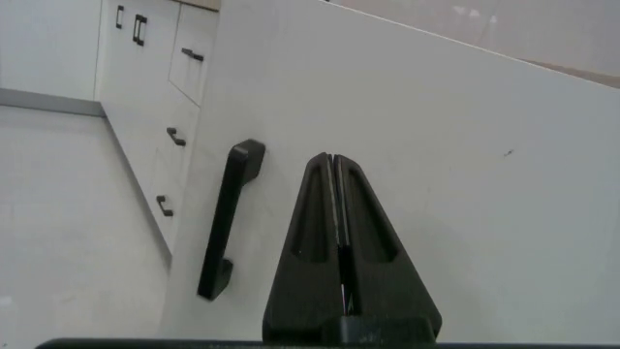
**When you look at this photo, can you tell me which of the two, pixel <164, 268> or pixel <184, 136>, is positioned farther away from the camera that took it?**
pixel <164, 268>

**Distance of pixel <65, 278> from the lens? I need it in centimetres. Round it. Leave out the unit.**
87

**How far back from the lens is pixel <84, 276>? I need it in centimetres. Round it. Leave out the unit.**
90

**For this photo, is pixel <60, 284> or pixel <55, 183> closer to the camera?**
pixel <60, 284>

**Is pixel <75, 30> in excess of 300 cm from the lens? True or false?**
False.

